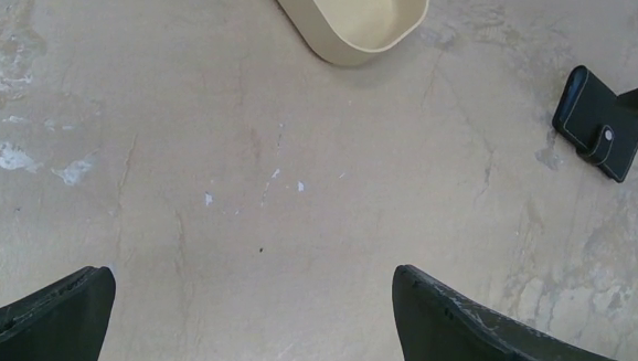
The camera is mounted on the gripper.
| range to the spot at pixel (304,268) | 35.1 centimetres |
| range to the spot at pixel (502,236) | 44.6 centimetres |
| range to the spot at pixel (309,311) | 34.9 centimetres |
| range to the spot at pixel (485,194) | 44.0 centimetres |
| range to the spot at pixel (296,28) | 36.8 centimetres |
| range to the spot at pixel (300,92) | 36.4 centimetres |
